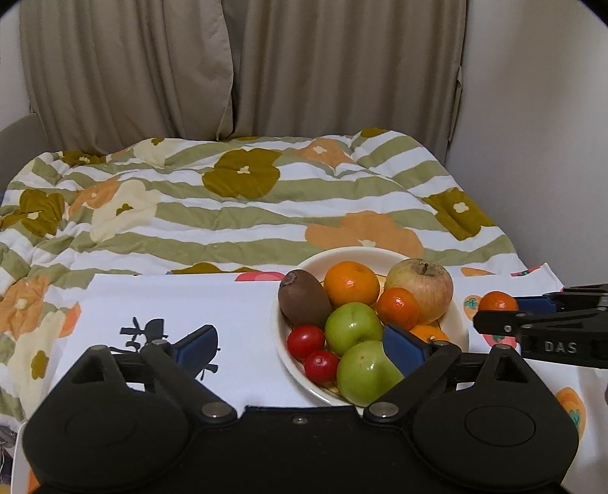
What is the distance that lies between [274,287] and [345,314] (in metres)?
0.118

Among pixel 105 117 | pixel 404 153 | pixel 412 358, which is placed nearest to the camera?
pixel 412 358

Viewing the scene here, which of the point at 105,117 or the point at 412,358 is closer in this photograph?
the point at 412,358

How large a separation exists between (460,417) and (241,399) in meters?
0.220

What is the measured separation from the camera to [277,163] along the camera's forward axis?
2.760ft

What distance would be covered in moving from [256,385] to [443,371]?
204mm

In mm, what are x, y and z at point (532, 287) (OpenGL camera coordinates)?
(367, -37, -332)

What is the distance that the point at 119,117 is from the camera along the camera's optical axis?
40.37 inches

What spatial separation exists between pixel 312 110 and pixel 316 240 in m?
0.796

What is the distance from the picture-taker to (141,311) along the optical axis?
296mm

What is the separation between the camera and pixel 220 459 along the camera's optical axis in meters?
0.045

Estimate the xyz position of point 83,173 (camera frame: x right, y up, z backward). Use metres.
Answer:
(-0.912, 0.380, -0.890)

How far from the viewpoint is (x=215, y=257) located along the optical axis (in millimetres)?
646

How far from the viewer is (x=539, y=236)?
2.316 feet

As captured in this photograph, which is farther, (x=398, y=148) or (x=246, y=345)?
(x=398, y=148)

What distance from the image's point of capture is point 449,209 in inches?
30.85

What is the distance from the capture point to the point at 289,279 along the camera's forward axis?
260mm

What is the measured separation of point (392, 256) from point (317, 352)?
0.525 ft

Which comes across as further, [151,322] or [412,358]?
[151,322]

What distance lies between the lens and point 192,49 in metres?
0.784

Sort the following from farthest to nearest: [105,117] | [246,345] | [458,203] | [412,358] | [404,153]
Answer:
[105,117] > [404,153] > [458,203] > [246,345] > [412,358]

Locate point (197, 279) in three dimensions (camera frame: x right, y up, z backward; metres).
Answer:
(-0.128, -0.020, -0.340)

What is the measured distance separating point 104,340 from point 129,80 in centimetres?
120.8
